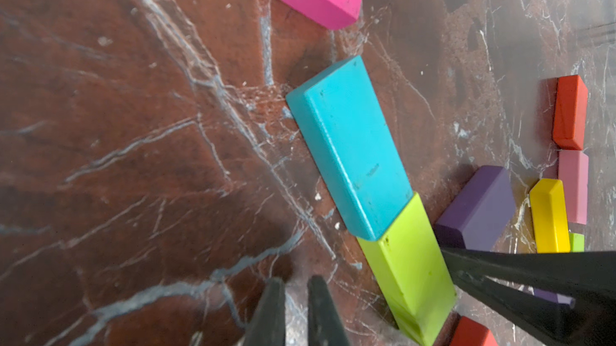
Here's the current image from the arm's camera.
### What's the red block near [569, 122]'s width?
1.1 inches wide.

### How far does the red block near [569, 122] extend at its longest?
2.5 inches.

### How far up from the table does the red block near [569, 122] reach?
It's 0.6 inches tall.

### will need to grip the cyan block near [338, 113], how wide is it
About 1.2 inches.

